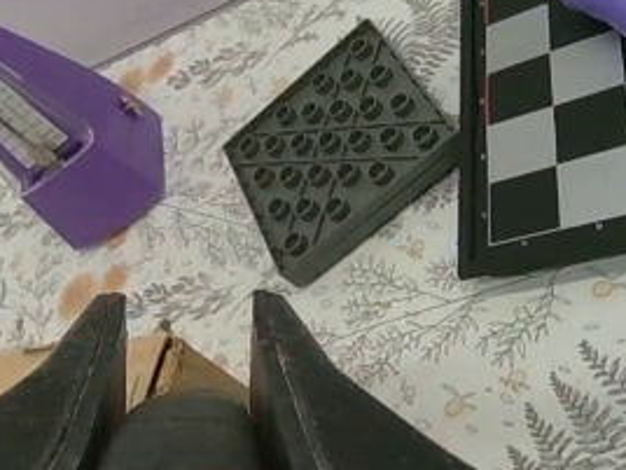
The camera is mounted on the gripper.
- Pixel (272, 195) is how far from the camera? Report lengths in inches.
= 22.6
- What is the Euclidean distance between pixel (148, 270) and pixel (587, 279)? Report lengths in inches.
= 12.4
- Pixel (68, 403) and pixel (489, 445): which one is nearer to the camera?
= pixel (68, 403)
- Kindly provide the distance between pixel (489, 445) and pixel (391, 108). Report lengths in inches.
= 8.0
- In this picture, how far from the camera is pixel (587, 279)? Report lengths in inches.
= 17.4
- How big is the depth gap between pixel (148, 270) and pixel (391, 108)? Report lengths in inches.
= 4.1
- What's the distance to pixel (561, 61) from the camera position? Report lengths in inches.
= 19.1
